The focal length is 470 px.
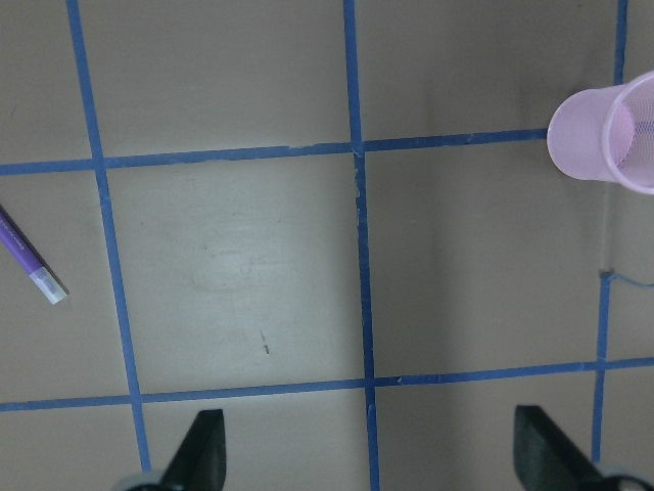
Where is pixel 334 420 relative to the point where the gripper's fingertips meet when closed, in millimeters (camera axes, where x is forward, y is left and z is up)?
(337, 9, -127)

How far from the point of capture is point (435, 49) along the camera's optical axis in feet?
1.389

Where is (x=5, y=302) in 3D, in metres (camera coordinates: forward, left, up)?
(0.462, 0.320, -0.057)

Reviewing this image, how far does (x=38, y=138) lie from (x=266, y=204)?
0.215 m

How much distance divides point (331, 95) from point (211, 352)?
27.7cm

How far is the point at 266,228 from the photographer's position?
45.3cm

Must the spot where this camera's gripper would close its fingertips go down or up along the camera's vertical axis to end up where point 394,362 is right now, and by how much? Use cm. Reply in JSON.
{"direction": "down", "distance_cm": 6.2}

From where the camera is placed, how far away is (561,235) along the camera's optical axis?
0.461 meters

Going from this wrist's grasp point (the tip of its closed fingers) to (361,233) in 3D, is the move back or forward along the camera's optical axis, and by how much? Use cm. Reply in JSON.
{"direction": "forward", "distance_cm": 29.6}

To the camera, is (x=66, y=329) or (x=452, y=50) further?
(x=66, y=329)

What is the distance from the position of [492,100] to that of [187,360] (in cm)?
38.8

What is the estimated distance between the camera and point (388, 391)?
0.492m

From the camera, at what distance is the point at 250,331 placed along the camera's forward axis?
1.557 feet

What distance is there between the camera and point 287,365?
483 mm

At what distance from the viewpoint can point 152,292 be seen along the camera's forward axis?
1.522 ft

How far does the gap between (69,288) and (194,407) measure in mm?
172

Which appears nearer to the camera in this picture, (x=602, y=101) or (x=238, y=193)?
(x=602, y=101)

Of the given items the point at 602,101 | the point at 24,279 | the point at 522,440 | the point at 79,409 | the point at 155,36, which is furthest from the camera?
the point at 79,409

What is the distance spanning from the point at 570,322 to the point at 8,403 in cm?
58.3

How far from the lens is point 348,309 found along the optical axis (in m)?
0.472

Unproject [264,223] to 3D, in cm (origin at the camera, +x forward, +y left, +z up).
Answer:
(45.2, 6.5, 2.0)

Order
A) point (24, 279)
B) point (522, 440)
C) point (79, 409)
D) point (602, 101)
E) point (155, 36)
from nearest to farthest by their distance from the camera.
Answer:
point (522, 440) < point (602, 101) < point (155, 36) < point (24, 279) < point (79, 409)

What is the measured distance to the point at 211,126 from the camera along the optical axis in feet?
1.420

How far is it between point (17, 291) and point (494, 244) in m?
0.468

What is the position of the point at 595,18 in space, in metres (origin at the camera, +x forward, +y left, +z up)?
(0.420, -0.236, 0.202)

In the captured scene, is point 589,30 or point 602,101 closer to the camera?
point 602,101

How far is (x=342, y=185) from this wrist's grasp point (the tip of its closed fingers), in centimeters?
30.8
